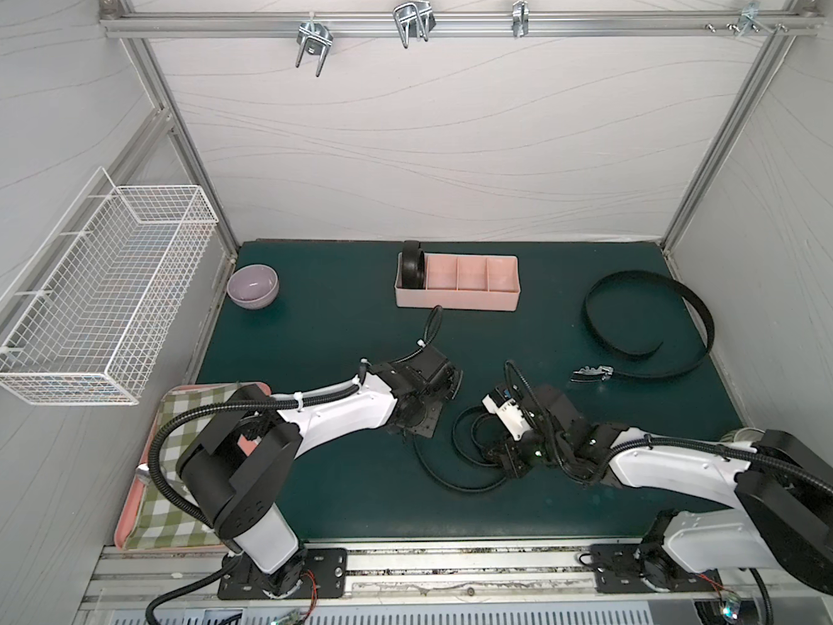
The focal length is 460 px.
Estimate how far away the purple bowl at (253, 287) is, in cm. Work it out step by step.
Endpoints: (228, 287), (278, 287)
Actual span ≈ 12.3 cm
Span in the image = 278 - 228 = 50 px
Distance = focal length × actual span / span in the image = 460 × 12.3 / 50 = 113.2 cm
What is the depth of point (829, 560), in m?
0.418
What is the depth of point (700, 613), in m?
0.716
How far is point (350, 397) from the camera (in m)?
0.572
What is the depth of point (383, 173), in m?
1.103
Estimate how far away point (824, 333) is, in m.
0.786
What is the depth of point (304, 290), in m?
1.086
